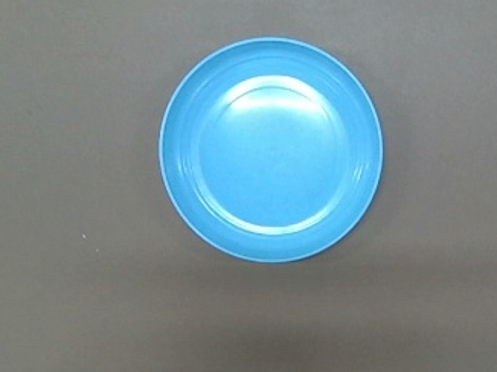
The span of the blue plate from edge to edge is 19.6 cm.
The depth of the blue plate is 53.6 cm.
